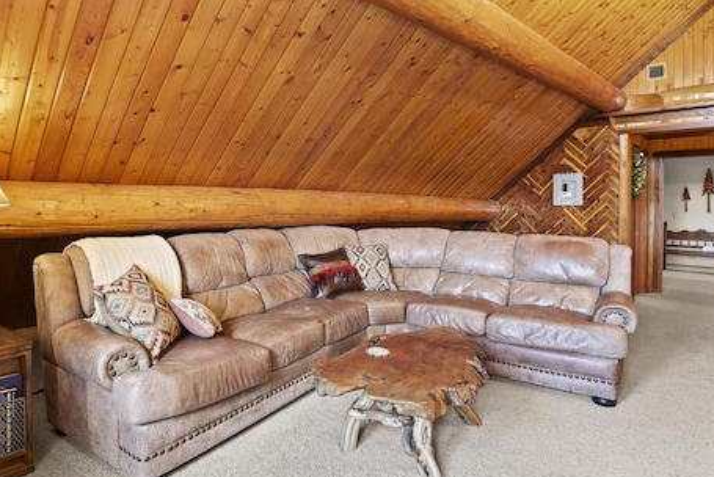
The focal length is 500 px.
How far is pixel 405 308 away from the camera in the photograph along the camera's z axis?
395cm

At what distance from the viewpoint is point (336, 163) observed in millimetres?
4611

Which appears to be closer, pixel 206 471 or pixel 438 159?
pixel 206 471

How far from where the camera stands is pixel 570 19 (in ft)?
14.9

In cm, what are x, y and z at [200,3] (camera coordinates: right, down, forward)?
(-84, -125, 253)

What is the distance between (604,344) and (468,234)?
163cm

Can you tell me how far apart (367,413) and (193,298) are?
1371 millimetres

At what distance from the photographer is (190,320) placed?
8.86 ft

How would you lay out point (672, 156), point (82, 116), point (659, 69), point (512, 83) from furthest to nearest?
point (672, 156), point (659, 69), point (512, 83), point (82, 116)

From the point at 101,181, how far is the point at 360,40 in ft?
6.57

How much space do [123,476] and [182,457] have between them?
27 centimetres

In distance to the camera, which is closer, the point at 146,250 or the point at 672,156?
the point at 146,250

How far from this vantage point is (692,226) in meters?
9.85

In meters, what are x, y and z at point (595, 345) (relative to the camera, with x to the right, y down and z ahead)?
(1.45, 0.65, 3.28)

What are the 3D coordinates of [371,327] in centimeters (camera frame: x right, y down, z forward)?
(9, 67, 390)

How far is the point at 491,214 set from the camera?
7.27 metres

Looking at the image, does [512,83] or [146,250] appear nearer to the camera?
[146,250]

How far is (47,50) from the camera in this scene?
7.60ft

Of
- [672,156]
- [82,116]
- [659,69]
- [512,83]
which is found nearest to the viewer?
[82,116]

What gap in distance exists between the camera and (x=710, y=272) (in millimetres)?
9390

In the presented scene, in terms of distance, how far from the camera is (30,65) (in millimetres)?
2332

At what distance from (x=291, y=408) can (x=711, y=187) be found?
9645 mm

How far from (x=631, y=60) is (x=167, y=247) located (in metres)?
5.60
